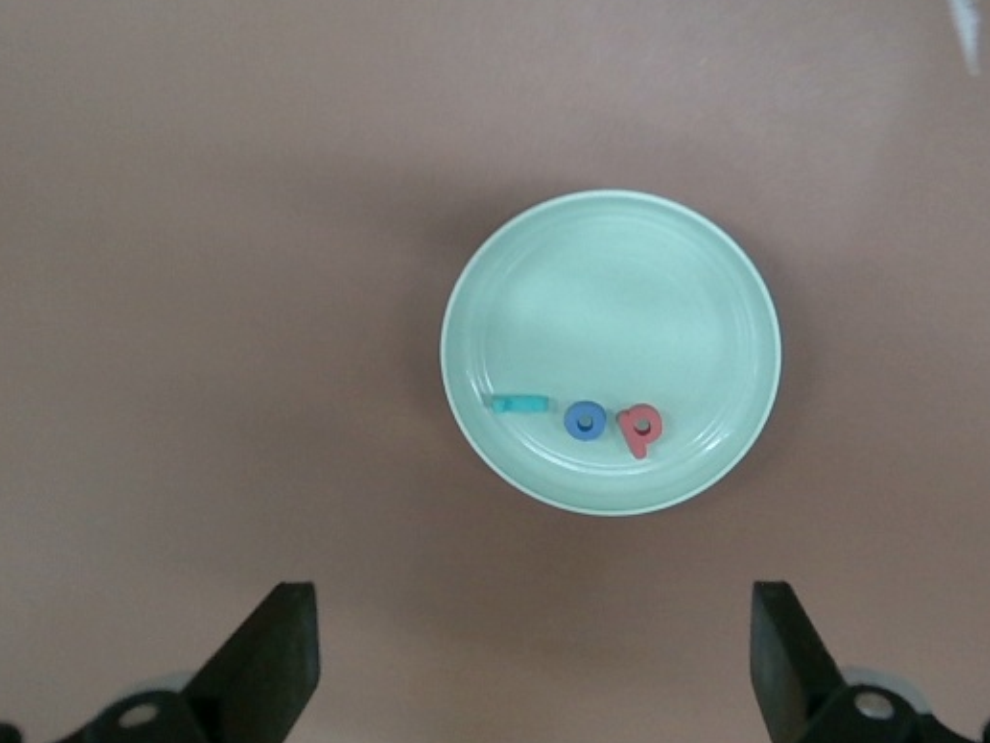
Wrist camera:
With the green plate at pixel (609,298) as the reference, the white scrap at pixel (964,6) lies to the right in the picture.
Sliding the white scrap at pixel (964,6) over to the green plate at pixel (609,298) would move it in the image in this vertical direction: down.
